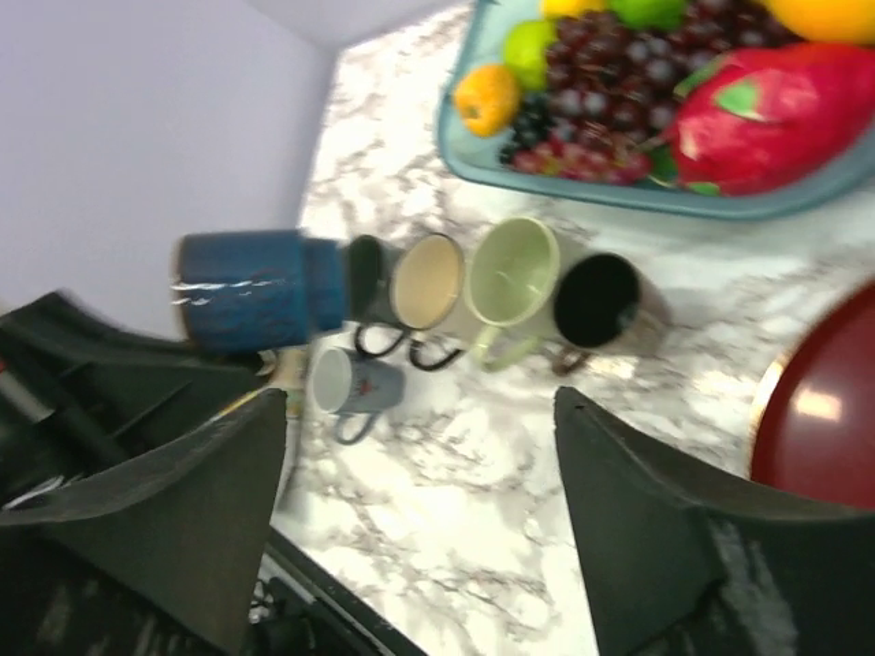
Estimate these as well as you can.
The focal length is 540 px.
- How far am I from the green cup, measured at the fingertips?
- 0.331 m
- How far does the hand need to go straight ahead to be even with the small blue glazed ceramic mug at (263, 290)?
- 0.102 m
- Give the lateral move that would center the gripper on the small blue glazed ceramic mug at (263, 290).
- 0.079 m to the left
